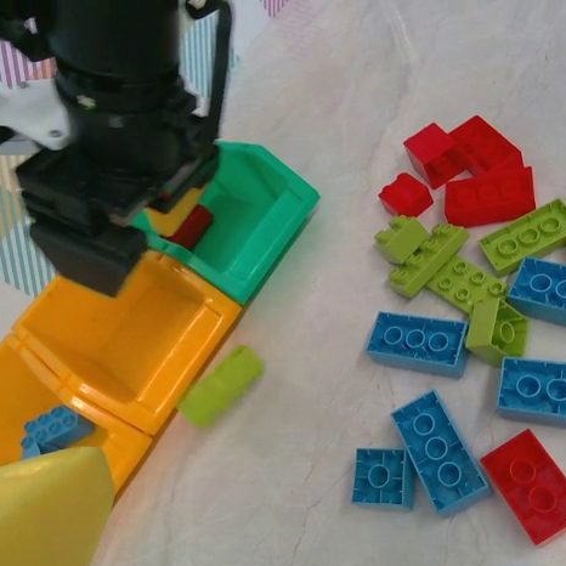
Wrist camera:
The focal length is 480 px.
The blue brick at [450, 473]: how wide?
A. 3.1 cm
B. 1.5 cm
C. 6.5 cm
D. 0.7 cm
A
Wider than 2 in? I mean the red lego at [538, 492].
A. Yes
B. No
B
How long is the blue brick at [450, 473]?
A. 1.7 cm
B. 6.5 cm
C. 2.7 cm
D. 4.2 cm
B
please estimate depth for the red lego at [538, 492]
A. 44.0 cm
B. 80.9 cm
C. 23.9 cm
C
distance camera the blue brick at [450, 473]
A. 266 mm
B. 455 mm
A
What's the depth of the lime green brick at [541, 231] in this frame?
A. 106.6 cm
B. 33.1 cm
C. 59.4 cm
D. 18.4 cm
B
